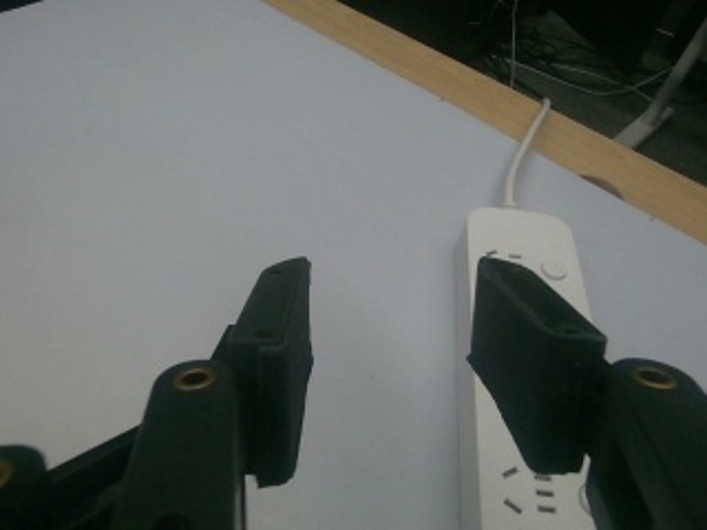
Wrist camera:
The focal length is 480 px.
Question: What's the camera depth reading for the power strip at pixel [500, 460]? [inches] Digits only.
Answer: 8.4

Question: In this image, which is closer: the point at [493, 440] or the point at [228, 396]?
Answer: point at [228, 396]

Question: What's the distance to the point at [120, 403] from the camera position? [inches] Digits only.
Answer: 9.7

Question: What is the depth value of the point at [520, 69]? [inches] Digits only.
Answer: 68.2

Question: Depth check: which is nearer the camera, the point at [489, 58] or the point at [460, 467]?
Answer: point at [460, 467]

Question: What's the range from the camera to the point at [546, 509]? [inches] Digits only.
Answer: 8.0

